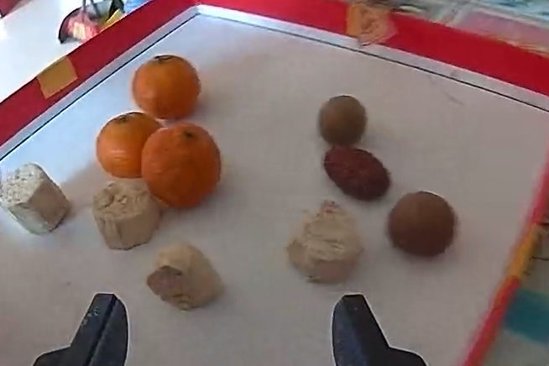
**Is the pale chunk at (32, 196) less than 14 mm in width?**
No

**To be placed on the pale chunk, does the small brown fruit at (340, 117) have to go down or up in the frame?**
Down

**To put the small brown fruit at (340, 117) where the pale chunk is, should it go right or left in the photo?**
Left

